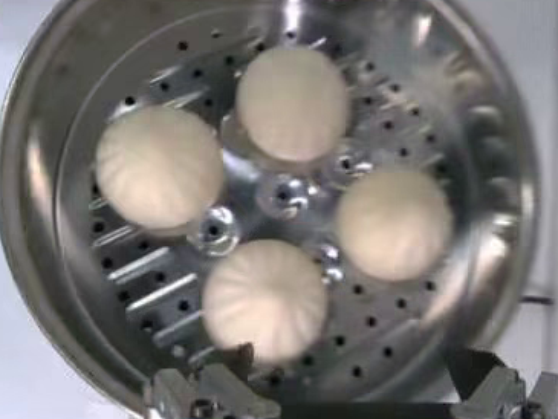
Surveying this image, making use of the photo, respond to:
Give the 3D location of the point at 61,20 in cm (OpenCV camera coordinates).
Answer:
(-11.3, -9.9, 28.0)

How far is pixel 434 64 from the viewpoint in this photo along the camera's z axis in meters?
0.342

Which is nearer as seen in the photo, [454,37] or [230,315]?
[230,315]

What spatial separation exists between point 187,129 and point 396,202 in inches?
5.22

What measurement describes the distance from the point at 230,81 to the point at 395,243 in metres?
0.160

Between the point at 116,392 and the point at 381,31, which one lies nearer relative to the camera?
the point at 116,392

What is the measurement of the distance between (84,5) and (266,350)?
212 millimetres

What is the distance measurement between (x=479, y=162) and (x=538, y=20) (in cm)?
36.1

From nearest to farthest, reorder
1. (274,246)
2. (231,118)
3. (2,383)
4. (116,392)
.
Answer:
(116,392) < (274,246) < (231,118) < (2,383)

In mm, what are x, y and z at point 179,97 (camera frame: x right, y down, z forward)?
(-66, -76, 351)

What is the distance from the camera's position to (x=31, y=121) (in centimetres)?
28.0

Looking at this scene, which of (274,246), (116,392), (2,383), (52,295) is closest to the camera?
(116,392)

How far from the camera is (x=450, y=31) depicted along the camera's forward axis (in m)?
0.313

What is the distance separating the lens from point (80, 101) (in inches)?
13.14

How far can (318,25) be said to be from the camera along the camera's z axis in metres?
0.368

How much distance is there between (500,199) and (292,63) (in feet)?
0.513

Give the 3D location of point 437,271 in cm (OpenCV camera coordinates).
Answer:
(11.1, 4.3, 33.7)

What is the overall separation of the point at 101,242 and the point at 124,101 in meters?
0.096

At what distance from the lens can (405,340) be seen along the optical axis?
0.326 m

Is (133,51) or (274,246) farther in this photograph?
(133,51)

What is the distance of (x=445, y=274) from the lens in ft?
1.103

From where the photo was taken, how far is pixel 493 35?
56.7 cm

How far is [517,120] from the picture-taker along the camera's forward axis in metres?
0.294
